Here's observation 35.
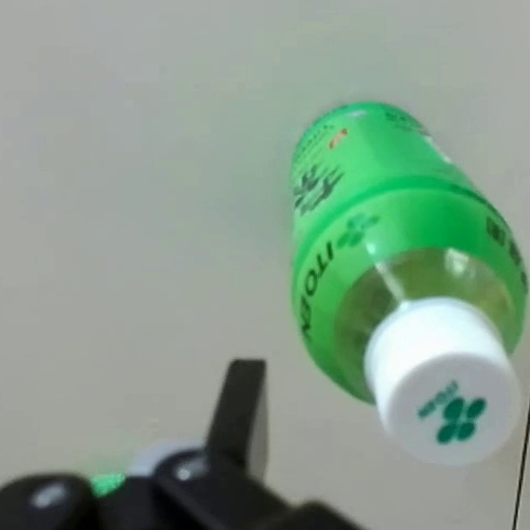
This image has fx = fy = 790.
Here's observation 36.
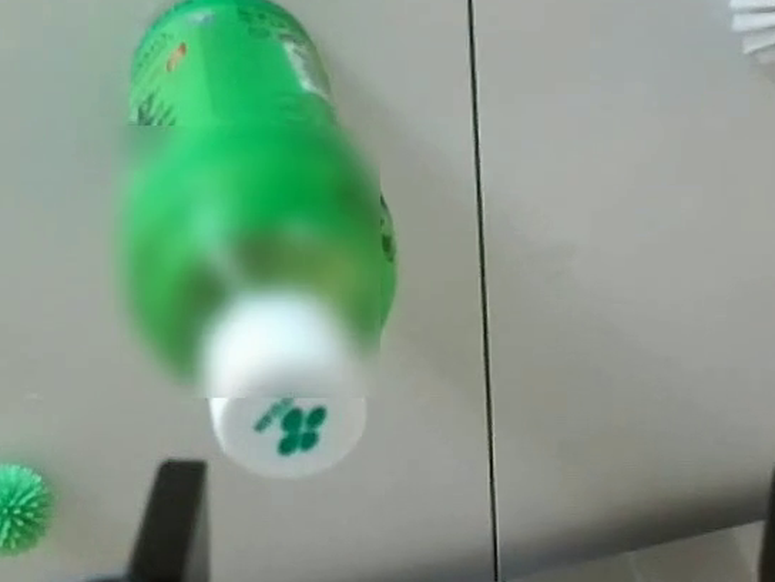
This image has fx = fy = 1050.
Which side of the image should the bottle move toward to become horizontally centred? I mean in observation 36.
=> Right
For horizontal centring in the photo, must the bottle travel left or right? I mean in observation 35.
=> Left
